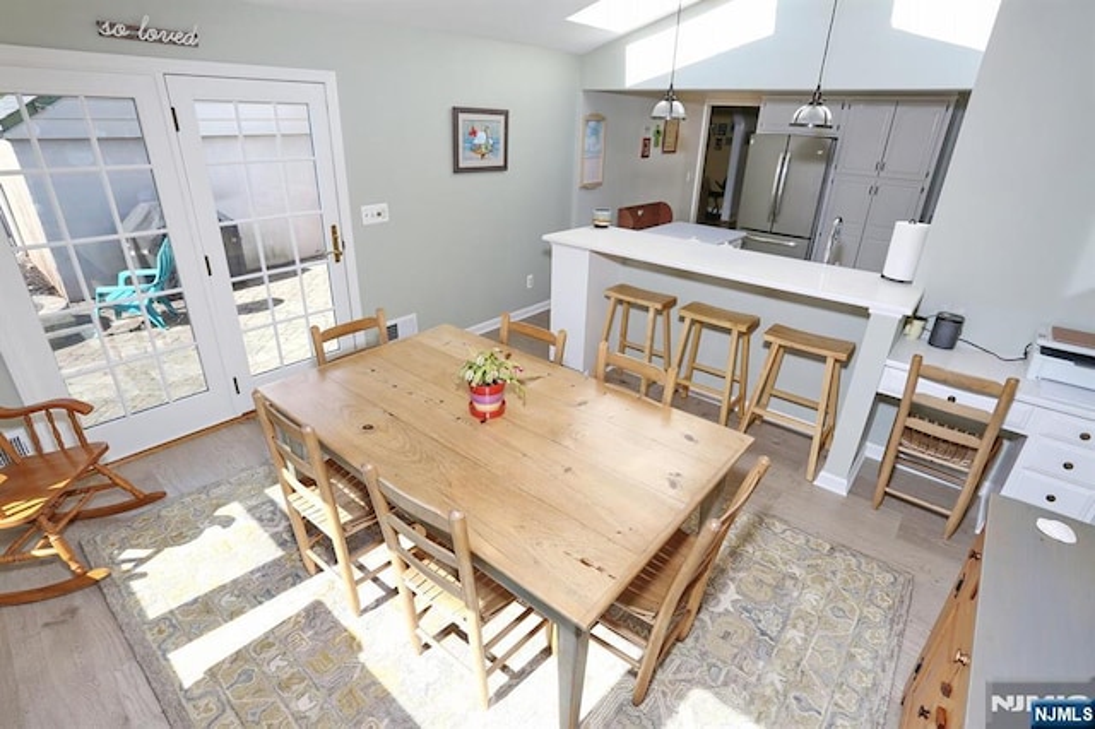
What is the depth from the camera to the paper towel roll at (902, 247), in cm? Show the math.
Edges: (913, 220), (896, 282)
True span across the view ≈ 34.9 cm
Span in the image = √((913 - 896)² + (282 - 220)²) = 64 px
Focal length ≈ 520 px
Depth = focal length × true span / span in the image = 520 × 34.9 / 64 = 283.6 cm
